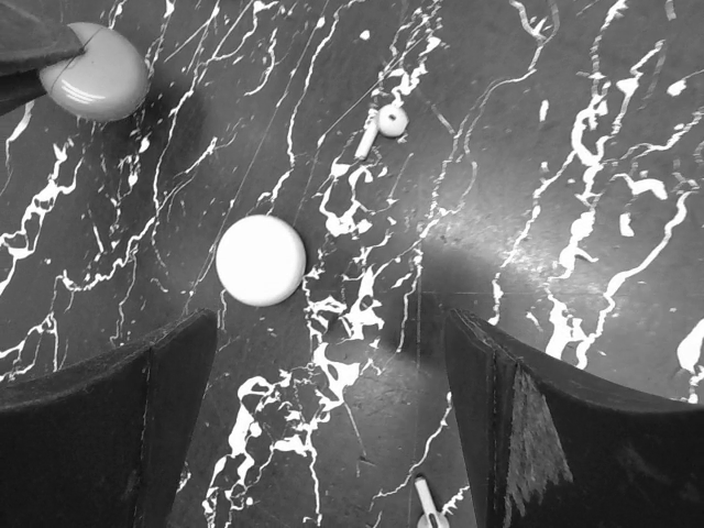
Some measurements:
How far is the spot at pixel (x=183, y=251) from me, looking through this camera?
25.9 cm.

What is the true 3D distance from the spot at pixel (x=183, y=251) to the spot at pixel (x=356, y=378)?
12.8 cm.

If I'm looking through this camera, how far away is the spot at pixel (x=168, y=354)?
10.7 cm.

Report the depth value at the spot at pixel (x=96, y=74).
21.3 cm.

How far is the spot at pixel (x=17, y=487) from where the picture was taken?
5.9 cm.

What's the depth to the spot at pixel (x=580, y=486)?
6.6 cm.

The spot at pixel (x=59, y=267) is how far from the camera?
27.8 cm.

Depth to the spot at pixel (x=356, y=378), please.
23.8 cm.

